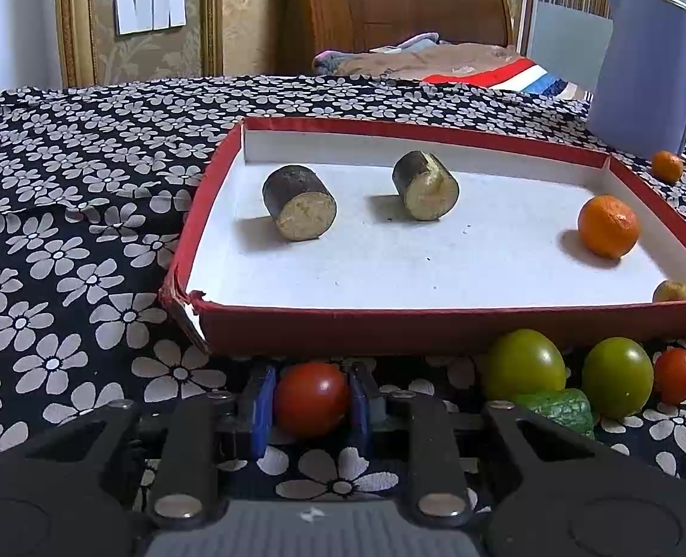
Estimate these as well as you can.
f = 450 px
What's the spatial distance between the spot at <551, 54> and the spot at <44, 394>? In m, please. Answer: 3.845
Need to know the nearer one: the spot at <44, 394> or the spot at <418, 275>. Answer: spot at <44, 394>
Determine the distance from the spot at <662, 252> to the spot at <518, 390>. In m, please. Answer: 0.223
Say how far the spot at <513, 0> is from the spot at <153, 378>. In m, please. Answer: 3.191
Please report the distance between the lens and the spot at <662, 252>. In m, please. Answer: 0.276
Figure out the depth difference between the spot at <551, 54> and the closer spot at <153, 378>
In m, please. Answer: 2.842
